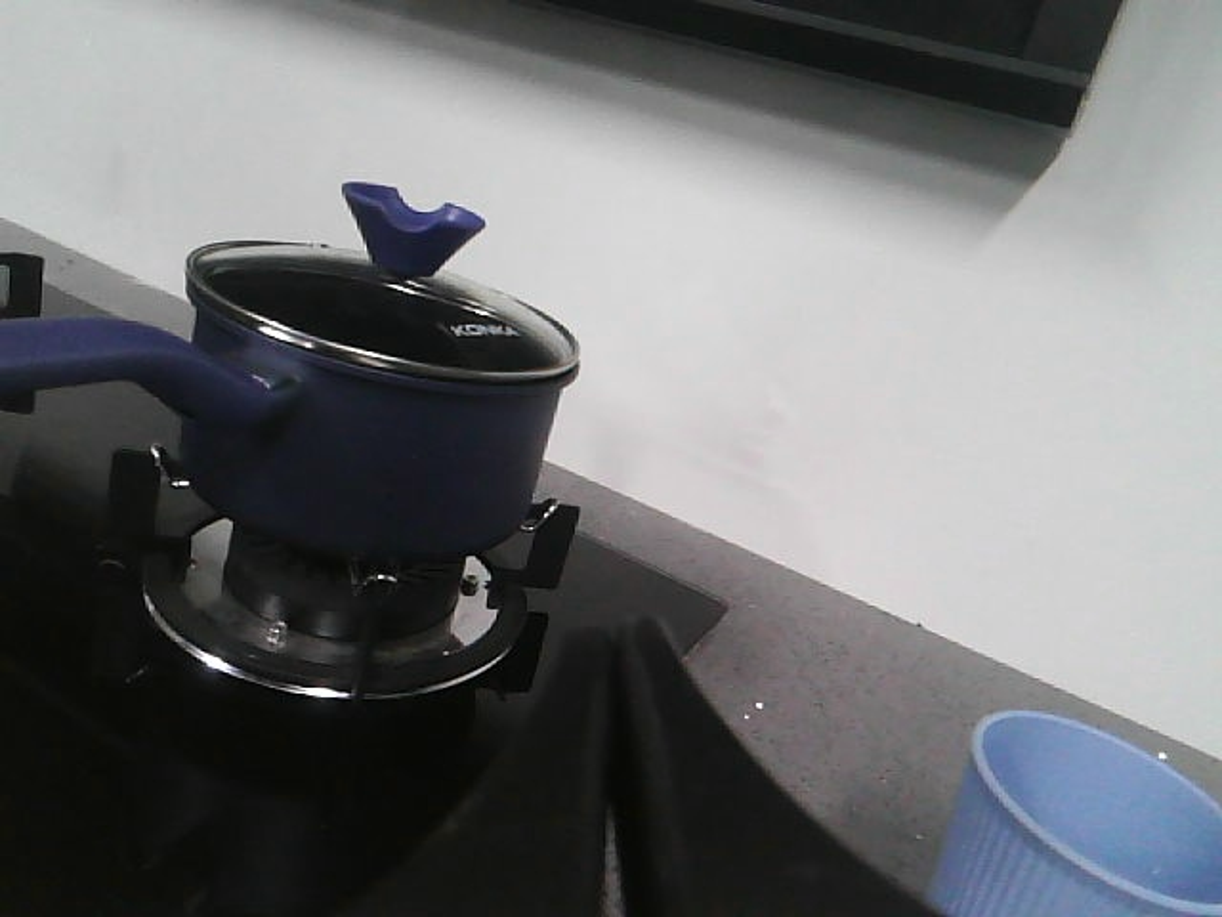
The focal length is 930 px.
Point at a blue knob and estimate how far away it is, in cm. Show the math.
Location: (409, 222)
Edge pixels: (394, 275), (413, 207)
Span in pixels = √((413 − 394)² + (275 − 207)²) = 71 px
Actual span ≈ 3.0 cm
Depth = focal length × actual span / span in pixels = 930 × 3.0 / 71 = 39.3 cm
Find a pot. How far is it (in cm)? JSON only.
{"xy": [380, 447], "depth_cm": 35.6}
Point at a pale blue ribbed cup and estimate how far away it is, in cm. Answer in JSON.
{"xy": [1081, 812], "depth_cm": 31.6}
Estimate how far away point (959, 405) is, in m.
0.577
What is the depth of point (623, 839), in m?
0.086
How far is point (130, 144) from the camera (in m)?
0.840
